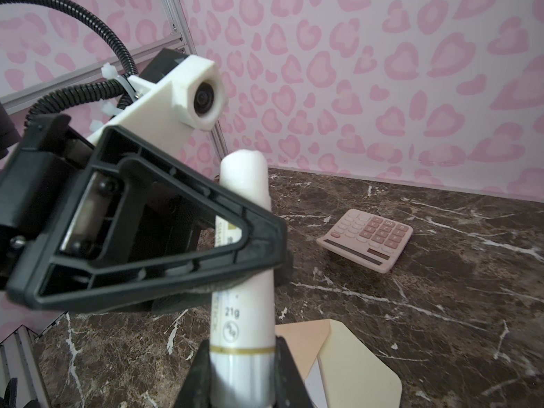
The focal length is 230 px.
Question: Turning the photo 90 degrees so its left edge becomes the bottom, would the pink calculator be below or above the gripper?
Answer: above

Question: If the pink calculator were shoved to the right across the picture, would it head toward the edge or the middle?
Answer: the edge

